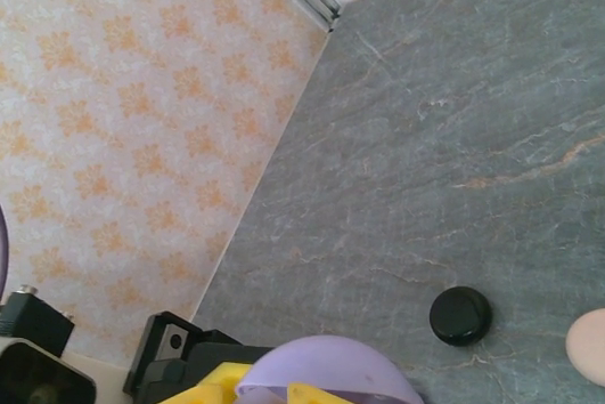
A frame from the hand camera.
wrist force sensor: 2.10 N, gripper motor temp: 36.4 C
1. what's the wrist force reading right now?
The wrist force sensor reads 2.10 N.
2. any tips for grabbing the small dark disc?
Grip it gently by its sides.
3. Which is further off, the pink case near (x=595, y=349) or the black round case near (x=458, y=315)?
black round case
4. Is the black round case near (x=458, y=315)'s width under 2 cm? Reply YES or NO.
NO
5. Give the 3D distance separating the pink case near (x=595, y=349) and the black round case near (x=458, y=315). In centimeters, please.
9.4
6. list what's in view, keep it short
Round black object, pale pink rounded object, lilac curved item, yellow parts, black hardware, grey veined surface, floral pattern.
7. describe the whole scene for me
A grey marble-look surface with rust-coloured veins fills the right side, next to a pale area with an orange floral pattern. A round black object sits on the grey surface, with a pale pink rounded one cut off at the right edge. Along the bottom are a lilac curved item, yellow parts and black hardware.
